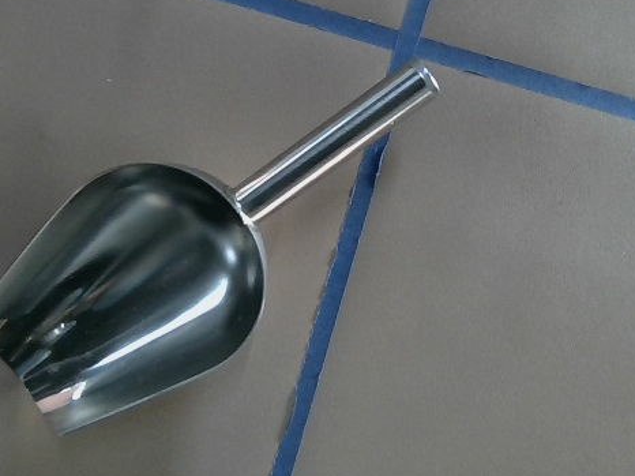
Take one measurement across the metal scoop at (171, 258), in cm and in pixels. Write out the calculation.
Actual span ≈ 22.9 cm
Opposite edges: (21, 380), (413, 64)
Span in pixels = √((413 − 21)² + (380 − 64)²) = 504 px
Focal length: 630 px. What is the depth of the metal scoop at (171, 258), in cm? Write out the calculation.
Distance = focal length × actual span ÷ span in pixels = 630 × 22.9 ÷ 504 = 28.6 cm
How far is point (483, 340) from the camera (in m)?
0.313
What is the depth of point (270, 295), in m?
0.311
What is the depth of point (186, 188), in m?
0.268
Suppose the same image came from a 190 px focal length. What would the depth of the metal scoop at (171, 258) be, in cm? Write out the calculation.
Distance = focal length × actual span ÷ span in pixels = 190 × 22.9 ÷ 504 = 8.6 cm
